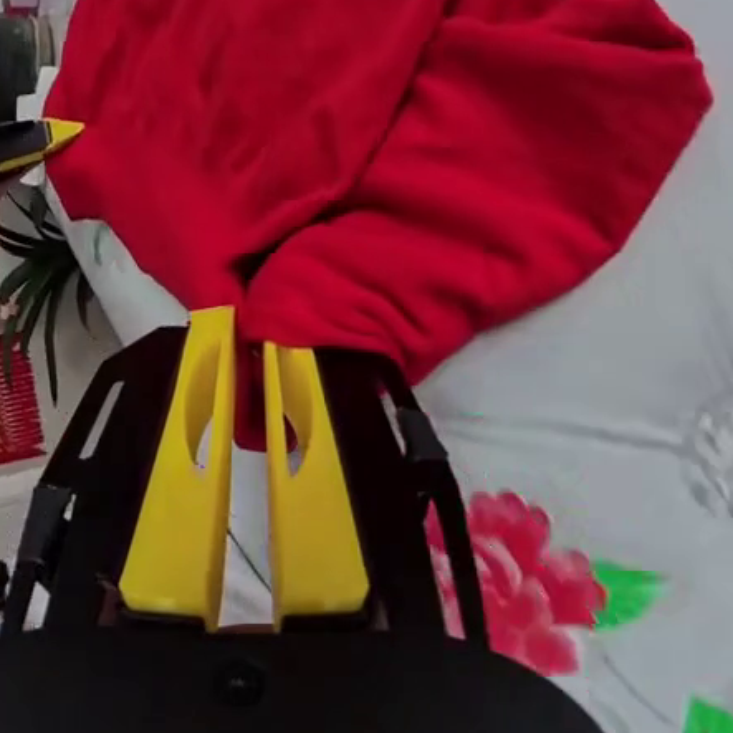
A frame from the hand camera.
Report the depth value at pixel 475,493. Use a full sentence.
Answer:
The camera is separated from pixel 475,493 by 17.2 centimetres.
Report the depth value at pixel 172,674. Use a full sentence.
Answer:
The camera is separated from pixel 172,674 by 4.4 centimetres.
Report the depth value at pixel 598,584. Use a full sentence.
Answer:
The camera is separated from pixel 598,584 by 14.4 centimetres.
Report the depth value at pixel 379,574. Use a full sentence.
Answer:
The camera is separated from pixel 379,574 by 6.8 centimetres.
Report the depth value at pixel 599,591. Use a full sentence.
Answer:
The camera is separated from pixel 599,591 by 14.4 centimetres.
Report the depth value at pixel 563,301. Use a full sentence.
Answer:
The camera is separated from pixel 563,301 by 13.8 centimetres.
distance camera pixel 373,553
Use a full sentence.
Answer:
Looking through the camera, pixel 373,553 is about 7.0 centimetres away.
